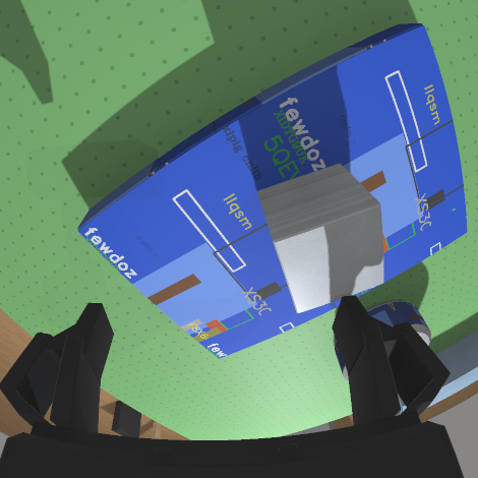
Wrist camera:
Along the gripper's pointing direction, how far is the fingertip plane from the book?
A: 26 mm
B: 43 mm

B

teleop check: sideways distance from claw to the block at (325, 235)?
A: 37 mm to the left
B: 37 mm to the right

B

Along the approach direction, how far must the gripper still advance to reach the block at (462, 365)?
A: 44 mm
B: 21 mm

A

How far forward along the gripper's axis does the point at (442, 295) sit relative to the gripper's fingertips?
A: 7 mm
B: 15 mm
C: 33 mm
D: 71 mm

D

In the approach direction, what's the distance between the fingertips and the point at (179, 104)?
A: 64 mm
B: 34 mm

A

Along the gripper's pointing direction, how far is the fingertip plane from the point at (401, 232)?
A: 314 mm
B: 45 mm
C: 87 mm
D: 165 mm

B

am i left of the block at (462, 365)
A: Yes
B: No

A

